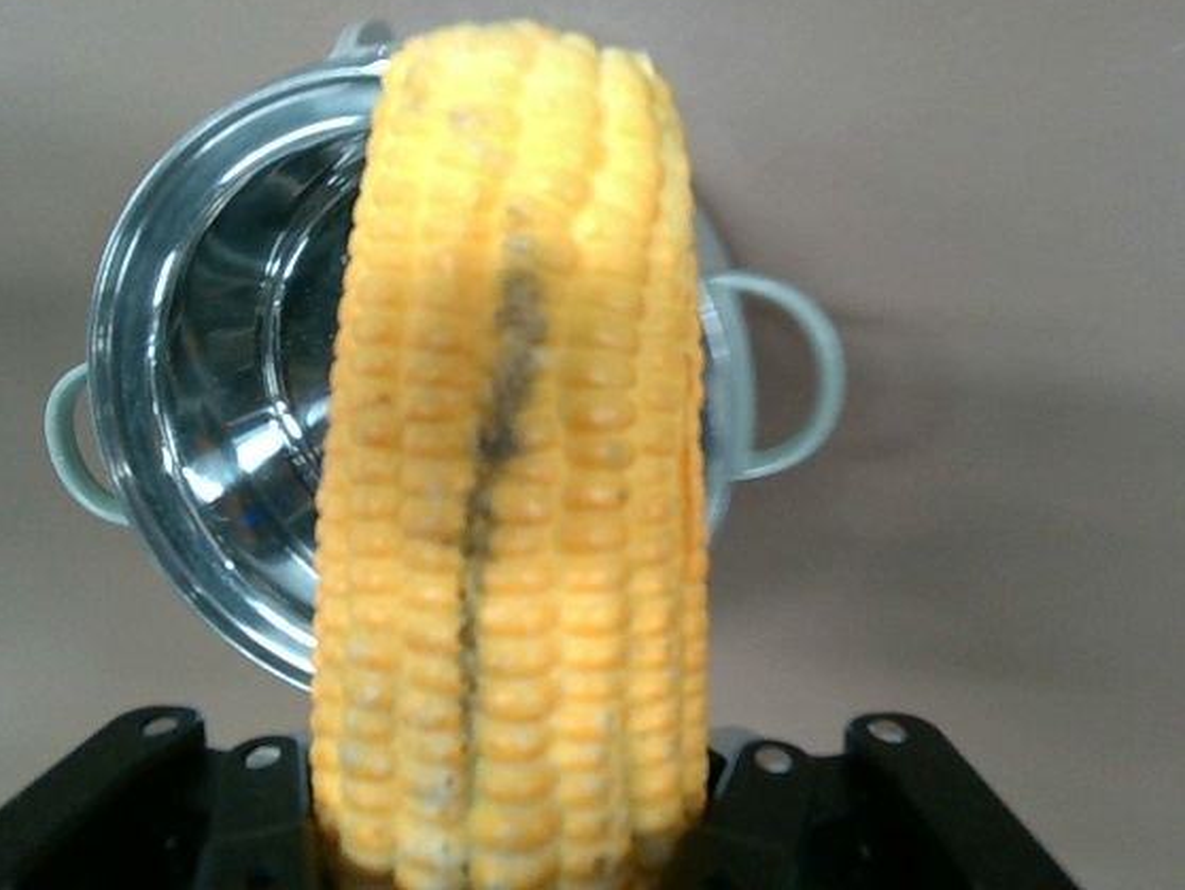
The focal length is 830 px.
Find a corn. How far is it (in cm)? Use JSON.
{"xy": [512, 678], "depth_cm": 8.8}
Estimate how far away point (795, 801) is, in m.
0.103
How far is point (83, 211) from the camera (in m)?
0.443
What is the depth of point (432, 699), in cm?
8.8
